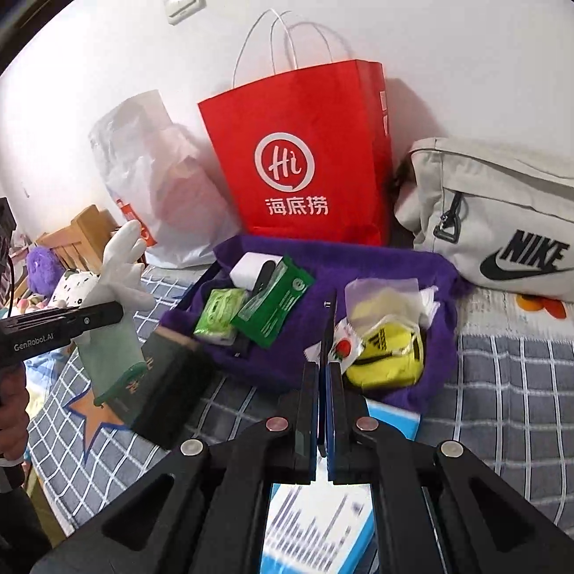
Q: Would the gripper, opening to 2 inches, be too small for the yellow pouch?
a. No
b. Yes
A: b. Yes
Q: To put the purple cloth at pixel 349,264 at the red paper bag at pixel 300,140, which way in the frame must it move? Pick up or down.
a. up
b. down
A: a. up
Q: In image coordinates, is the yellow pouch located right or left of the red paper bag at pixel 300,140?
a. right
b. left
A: a. right
